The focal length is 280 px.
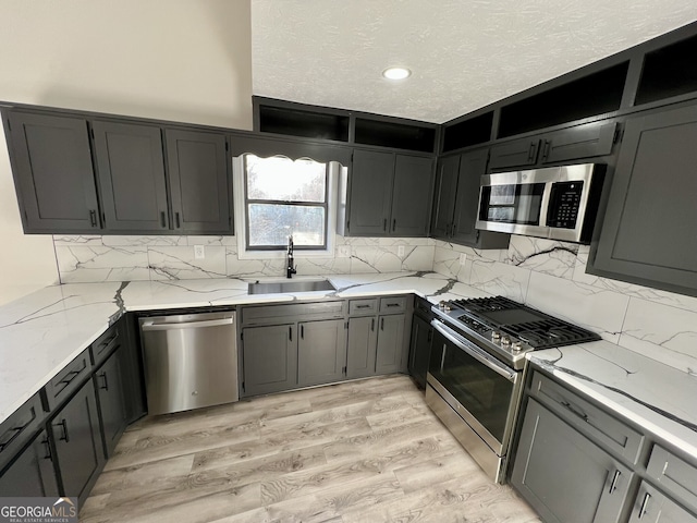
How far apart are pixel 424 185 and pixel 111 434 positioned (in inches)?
121

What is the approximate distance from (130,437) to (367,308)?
6.45 ft

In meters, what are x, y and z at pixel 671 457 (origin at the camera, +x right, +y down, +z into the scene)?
(1.16, 0.70, 1.01)

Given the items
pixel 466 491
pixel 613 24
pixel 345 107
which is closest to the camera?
pixel 613 24

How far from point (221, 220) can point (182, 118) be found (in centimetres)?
81

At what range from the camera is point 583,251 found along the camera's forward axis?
71.7 inches

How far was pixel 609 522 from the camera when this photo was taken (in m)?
1.19

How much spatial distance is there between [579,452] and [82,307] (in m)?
2.90

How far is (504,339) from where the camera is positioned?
5.40ft

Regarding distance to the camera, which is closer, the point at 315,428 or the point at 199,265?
the point at 315,428

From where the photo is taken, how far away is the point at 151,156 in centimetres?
204

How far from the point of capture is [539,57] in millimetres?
1479

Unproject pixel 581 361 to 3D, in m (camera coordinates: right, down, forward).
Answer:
(1.21, 0.52, 1.45)

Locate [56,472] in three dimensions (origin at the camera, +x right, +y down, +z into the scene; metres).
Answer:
(-1.30, 0.94, 1.24)

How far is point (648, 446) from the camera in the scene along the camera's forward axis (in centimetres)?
106

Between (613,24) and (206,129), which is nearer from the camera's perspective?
(613,24)

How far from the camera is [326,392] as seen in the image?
8.29 feet

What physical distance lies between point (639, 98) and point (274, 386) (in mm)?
2937

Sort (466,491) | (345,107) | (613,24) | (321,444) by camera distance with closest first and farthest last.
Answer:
(613,24), (466,491), (321,444), (345,107)

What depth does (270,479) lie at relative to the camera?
1710 mm

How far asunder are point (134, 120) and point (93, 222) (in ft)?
2.58

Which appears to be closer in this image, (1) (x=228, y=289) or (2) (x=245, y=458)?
(2) (x=245, y=458)

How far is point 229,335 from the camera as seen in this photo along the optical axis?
2119 mm
